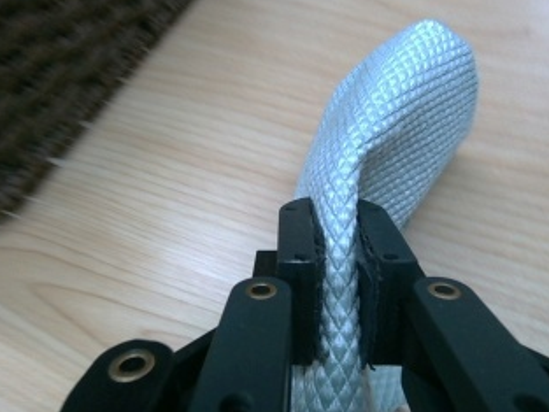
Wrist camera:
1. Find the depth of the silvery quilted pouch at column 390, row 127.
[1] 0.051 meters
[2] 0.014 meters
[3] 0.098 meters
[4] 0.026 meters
[3]
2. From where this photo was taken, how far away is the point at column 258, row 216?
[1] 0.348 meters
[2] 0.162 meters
[2]
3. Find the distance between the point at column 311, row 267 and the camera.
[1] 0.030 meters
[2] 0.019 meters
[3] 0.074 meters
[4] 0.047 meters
[3]
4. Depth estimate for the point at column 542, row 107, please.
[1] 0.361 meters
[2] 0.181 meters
[2]
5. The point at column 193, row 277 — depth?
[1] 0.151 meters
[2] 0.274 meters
[1]
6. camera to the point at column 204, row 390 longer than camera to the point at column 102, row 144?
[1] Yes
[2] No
[2]
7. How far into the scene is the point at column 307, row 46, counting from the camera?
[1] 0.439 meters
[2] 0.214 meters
[2]
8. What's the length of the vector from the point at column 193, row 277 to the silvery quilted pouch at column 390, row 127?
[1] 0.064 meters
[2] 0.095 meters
[2]
